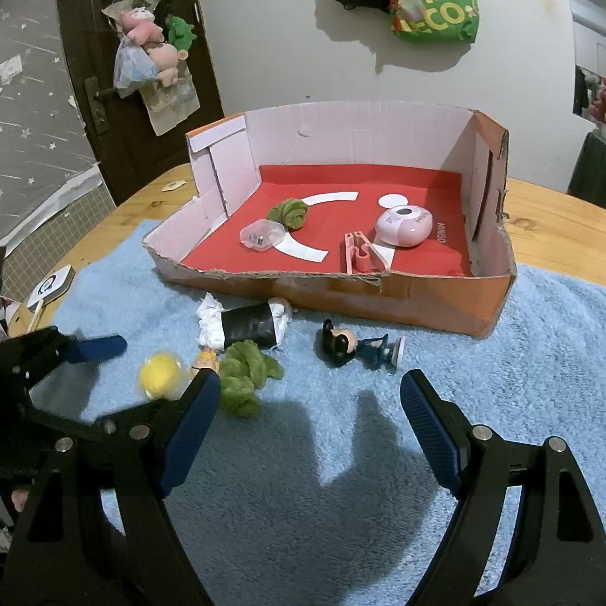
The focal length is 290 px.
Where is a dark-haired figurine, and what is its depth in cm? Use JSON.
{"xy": [340, 344], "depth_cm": 16.2}
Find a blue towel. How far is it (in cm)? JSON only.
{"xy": [312, 501], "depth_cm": 11.6}
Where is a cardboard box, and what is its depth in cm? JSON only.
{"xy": [395, 133], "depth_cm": 27.0}
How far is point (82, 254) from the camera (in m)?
0.373
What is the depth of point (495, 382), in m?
0.141
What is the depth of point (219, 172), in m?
0.292
